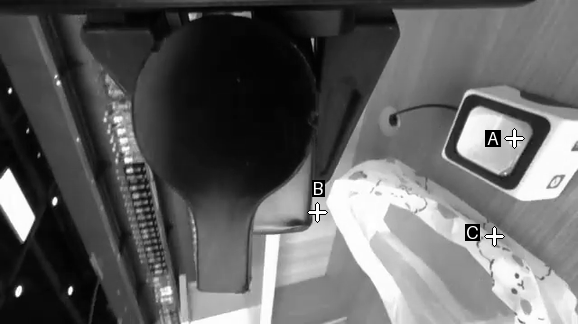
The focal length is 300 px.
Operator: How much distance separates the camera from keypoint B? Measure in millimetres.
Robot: 768
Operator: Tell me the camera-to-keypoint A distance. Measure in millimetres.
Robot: 291
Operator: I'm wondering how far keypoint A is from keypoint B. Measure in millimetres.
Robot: 524
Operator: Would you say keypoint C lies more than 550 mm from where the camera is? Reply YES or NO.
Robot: NO
